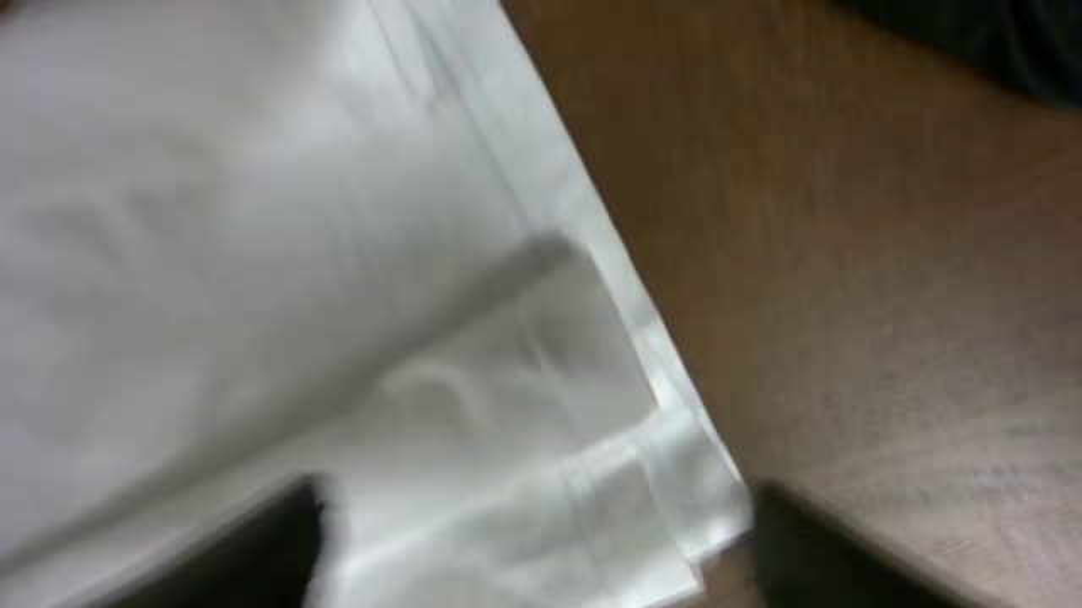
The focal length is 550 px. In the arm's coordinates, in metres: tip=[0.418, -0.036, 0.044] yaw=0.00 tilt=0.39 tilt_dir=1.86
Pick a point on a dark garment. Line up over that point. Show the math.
Dark garment: pixel (1016, 36)
Spot straight below the gripper: (559, 422)
Error right in the picture ≈ 0.103 m
Error up in the picture ≈ 0.094 m
Picture right, in the arm's axes = (cos(yaw), sin(yaw)) = (cos(0.00), sin(0.00)) = (1.000, 0.000)
Picture up, in the arm's axes = (-sin(yaw), cos(yaw)) = (0.000, 1.000)
Move = error right · picture right + error up · picture up = 0.103 · (1.000, 0.000) + 0.094 · (0.000, 1.000) = (0.103, 0.094) m
Goal = tip + move = (0.418, -0.036) + (0.103, 0.094) = (0.521, 0.058) m
Distance to move = √(0.103² + 0.094²) = 0.139 m
Lined up before the move (within 0.02 m)? 0.139 ≥ 0.02, so no
